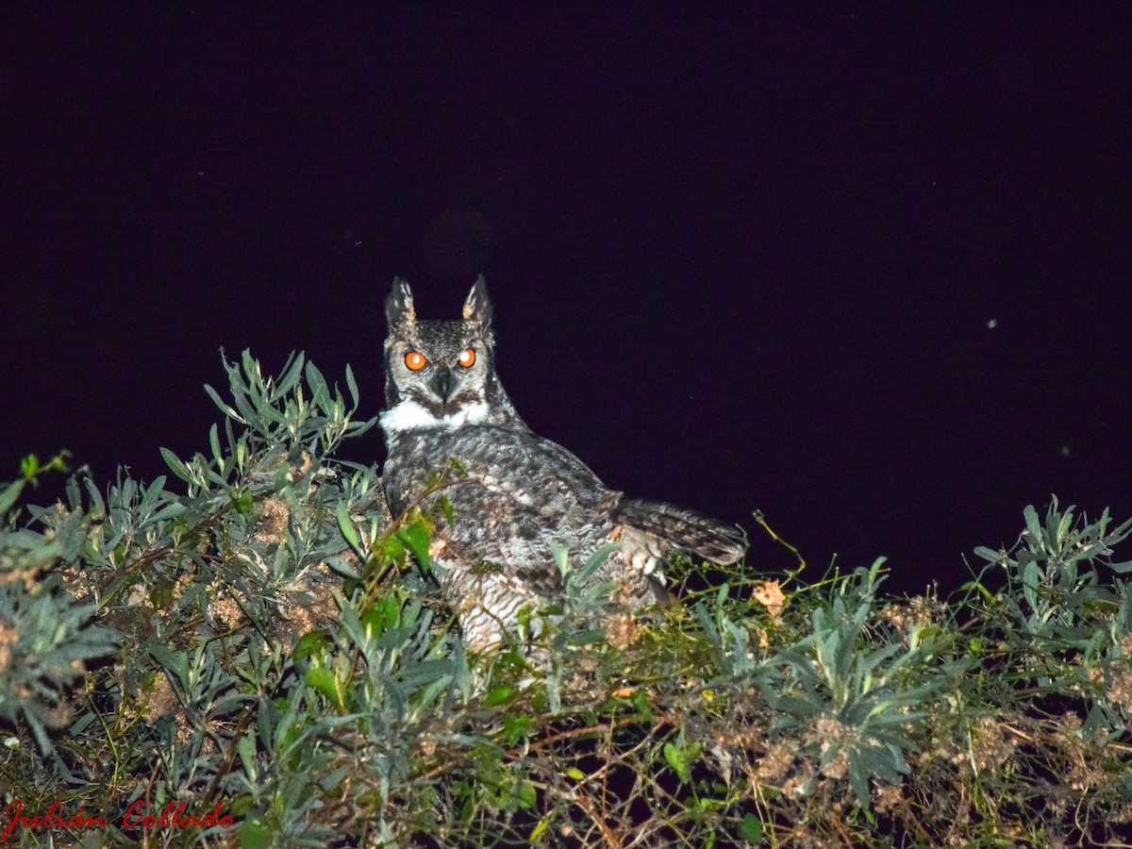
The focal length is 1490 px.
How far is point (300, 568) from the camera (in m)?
1.36
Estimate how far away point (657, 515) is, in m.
1.56
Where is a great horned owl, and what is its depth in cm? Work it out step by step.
Pixel: (513, 485)
Edges: (387, 301), (635, 607)
Size in pixels = sqrt((635 - 387)^2 + (607 - 301)^2) = 394 px
Physical size: about 45.0 cm
Distance from the camera = focal length * physical size / size in pixels = 1490 * 45.0 / 394 = 170.2 cm
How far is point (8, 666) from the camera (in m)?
0.98
